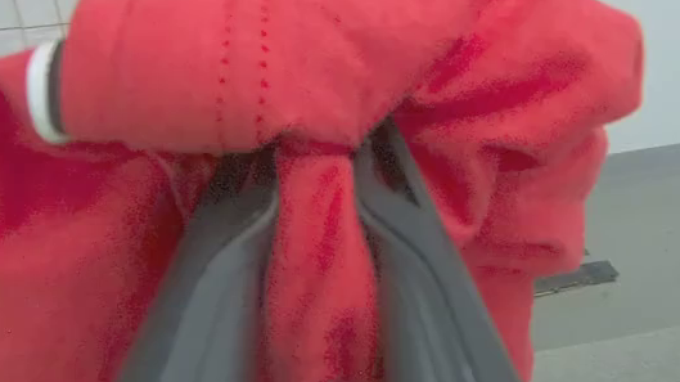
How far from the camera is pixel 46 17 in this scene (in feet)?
2.421

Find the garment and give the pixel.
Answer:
[293, 54]

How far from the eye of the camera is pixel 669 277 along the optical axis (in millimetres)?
1157

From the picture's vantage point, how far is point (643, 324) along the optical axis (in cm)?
106.4

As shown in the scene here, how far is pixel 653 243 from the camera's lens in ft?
4.008

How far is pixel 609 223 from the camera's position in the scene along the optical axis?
1.267m

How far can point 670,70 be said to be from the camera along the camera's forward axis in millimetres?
1243
